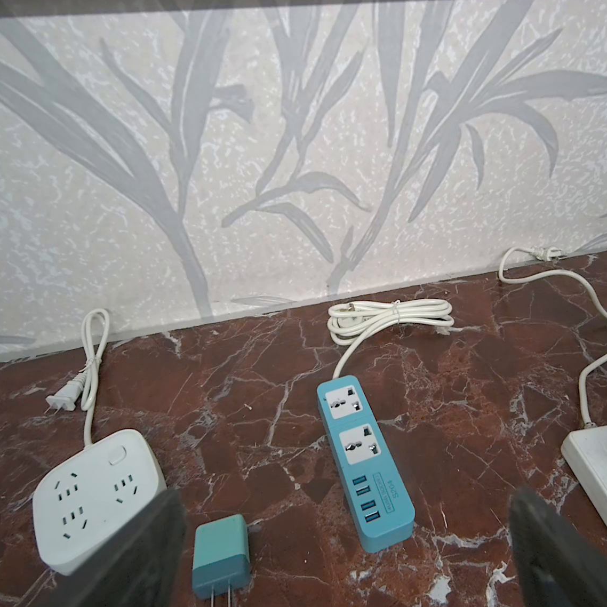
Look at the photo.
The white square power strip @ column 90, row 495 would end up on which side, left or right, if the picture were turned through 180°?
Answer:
Right
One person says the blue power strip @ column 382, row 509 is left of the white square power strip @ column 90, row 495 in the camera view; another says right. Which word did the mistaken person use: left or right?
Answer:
Left
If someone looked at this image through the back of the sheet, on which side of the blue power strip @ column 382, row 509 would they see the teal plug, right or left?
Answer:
Right
